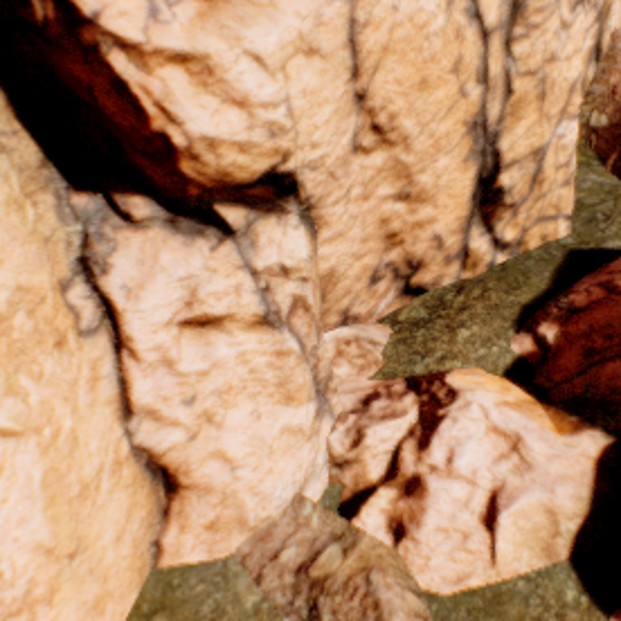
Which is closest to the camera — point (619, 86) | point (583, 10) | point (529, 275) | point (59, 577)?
point (59, 577)

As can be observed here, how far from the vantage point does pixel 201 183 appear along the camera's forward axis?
14932 millimetres

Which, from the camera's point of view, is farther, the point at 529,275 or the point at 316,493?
the point at 529,275

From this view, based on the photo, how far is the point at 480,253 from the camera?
22129 millimetres

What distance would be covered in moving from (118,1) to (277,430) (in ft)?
29.6

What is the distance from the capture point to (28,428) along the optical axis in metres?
14.1

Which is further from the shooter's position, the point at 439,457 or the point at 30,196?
the point at 439,457

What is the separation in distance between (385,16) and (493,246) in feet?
31.8

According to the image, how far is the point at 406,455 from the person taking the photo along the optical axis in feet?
55.5

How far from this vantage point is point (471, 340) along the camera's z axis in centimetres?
2050

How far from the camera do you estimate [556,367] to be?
1948 cm

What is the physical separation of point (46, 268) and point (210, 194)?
345 centimetres

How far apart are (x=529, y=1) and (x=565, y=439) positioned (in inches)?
425

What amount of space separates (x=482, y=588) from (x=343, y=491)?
154 inches

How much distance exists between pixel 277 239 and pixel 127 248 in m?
3.07

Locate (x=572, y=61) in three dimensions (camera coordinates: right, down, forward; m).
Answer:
(7.43, -7.02, 19.12)

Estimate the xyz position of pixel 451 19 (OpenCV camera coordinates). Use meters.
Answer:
(3.22, -6.53, 15.64)

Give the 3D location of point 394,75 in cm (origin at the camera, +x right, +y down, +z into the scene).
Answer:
(194, -516, 1557)

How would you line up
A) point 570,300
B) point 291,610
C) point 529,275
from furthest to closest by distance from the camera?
point 529,275 > point 570,300 > point 291,610

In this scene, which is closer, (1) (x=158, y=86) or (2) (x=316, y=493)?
(1) (x=158, y=86)

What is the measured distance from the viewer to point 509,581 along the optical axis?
1580cm

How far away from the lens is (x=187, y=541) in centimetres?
1620

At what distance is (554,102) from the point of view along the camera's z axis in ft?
63.8
